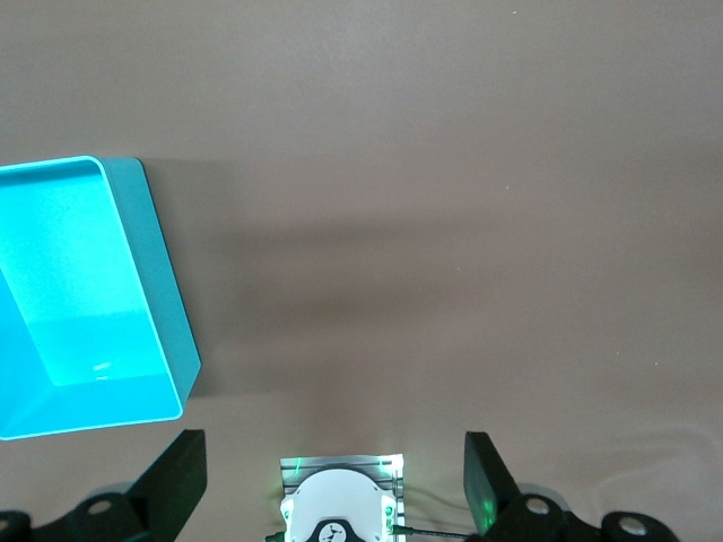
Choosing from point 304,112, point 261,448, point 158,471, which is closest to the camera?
point 158,471

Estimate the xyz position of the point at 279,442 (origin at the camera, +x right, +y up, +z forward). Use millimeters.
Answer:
(-134, -261, 685)

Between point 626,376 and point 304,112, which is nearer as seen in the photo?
point 304,112

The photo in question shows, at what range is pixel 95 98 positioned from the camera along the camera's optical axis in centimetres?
50.4

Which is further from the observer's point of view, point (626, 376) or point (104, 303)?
point (626, 376)

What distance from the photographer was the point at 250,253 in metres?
0.575

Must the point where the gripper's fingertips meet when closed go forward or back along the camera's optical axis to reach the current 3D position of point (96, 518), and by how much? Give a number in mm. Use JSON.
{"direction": "back", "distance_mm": 65}

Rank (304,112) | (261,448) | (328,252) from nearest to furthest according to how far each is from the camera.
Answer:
(304,112), (328,252), (261,448)

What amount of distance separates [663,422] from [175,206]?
795mm

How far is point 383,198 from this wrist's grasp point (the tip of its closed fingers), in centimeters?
42.2

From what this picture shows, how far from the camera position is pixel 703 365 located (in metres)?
0.653

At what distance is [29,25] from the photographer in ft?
1.567

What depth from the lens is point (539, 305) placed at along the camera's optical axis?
61.1cm

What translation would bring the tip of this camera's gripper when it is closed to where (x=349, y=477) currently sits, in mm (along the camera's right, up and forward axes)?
(-14, -254, 521)

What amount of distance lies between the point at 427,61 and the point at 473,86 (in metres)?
0.061

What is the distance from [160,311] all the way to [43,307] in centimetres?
21.2

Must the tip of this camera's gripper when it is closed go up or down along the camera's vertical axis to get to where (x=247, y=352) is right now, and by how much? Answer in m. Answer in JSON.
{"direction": "down", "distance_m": 0.048}

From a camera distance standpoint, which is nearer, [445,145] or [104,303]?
[445,145]

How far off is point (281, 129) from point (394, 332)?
0.309m

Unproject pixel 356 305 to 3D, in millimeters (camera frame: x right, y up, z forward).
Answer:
(-12, -41, 605)

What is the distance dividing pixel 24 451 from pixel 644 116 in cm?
100.0

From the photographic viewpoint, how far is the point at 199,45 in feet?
1.600

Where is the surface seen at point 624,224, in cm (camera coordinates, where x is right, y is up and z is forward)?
(34.1, 6.8, 57.2)

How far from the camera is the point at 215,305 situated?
0.600 metres

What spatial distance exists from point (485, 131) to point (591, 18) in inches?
6.43

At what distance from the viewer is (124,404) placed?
577mm

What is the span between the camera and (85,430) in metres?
0.670
